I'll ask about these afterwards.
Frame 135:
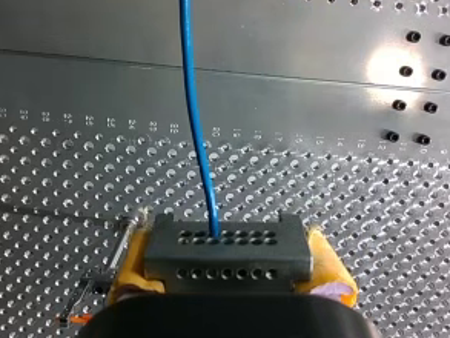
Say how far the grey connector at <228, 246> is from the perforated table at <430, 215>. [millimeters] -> 412
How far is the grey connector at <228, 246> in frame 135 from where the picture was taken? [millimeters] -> 116
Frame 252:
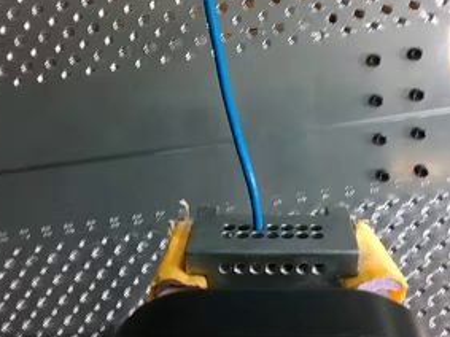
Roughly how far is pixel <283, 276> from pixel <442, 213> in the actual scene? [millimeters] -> 311
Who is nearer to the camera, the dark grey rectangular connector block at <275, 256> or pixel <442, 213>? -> dark grey rectangular connector block at <275, 256>
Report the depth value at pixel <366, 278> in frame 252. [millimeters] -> 110
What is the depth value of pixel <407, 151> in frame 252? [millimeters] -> 370
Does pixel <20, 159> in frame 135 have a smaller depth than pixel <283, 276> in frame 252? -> no
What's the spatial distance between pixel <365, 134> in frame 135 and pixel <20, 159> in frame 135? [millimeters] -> 330
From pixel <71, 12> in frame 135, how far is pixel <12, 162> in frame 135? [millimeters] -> 152
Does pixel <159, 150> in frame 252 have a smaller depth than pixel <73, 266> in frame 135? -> yes
